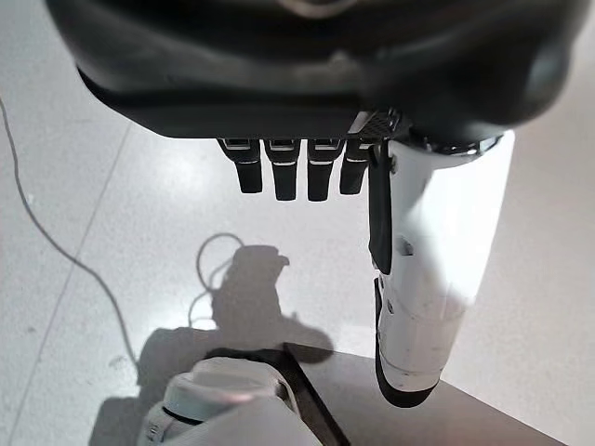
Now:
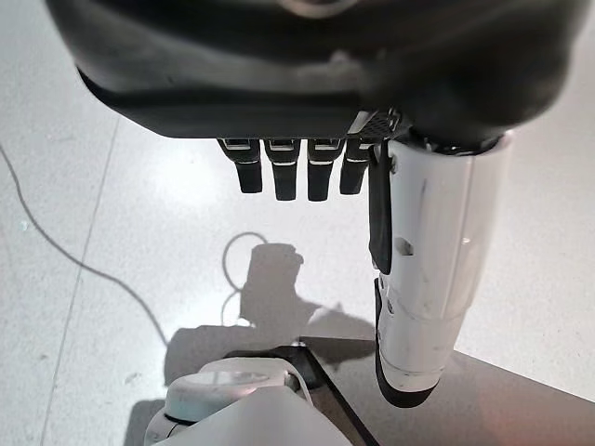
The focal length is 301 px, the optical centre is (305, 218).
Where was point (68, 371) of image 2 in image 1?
[54, 347]
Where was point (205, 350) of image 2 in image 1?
[191, 344]
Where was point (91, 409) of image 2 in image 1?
[72, 387]
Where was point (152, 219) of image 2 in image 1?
[157, 210]
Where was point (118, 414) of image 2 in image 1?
[97, 396]
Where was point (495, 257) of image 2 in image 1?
[479, 290]
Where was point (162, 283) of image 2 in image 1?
[157, 273]
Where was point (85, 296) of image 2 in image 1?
[80, 276]
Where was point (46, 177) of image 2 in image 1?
[59, 154]
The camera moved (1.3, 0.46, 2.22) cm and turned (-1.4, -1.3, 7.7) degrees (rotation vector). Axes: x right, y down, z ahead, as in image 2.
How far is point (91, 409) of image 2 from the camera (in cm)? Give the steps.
In image 1: (72, 387)
Lens distortion: small
With the camera's turn undone = (72, 387) rotated by (1.4, 1.3, -7.7) degrees = (109, 403)
Shift in x = 109 - 91 = 18 px
Pixels from centre = 109 - 305 = -196 px
Depth = (focal length · move right - pixels from centre · move ahead) / shift = (301 · 1.3 - (-196) · 2.22) / 18 = (391.3 - (-435.12)) / 18 = 826.42 / 18 = 45.9 cm
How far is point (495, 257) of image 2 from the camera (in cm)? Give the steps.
In image 1: (479, 290)
Lens distortion: small
With the camera's turn undone = (479, 290) rotated by (1.4, 1.3, -7.7) degrees = (495, 259)
Shift in y = 259 - 257 = 2 px, too small to triangulate
Depth by eye ≈ 66.2 cm
